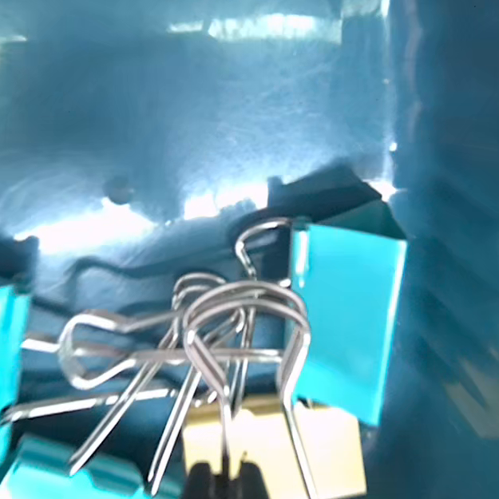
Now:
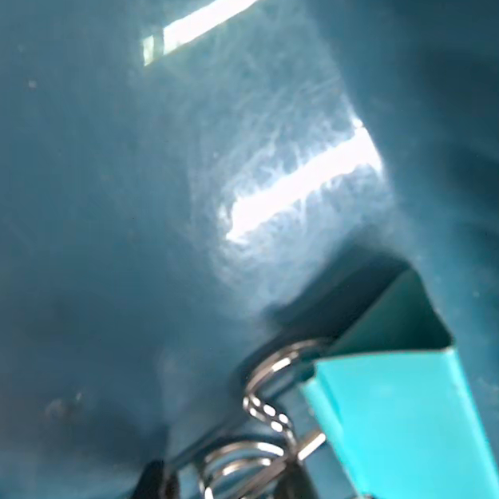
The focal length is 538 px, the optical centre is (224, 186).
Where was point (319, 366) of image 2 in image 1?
[309, 226]
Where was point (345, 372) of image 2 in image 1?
[326, 236]
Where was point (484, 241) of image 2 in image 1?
[436, 193]
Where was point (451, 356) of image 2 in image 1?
[403, 247]
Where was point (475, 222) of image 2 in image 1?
[435, 177]
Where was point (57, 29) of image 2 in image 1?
out of view
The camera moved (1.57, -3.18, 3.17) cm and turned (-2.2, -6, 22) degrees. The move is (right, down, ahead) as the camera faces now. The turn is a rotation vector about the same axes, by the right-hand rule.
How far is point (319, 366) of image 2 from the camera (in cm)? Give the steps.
Same point in image 1: (309, 226)
Lens distortion: small, but non-square pixels can throw off triangulation
Estimated depth ≈ 8.6 cm
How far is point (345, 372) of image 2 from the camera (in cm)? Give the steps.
Same point in image 1: (326, 236)
Lens distortion: small, but non-square pixels can throw off triangulation
Estimated depth ≈ 8.4 cm
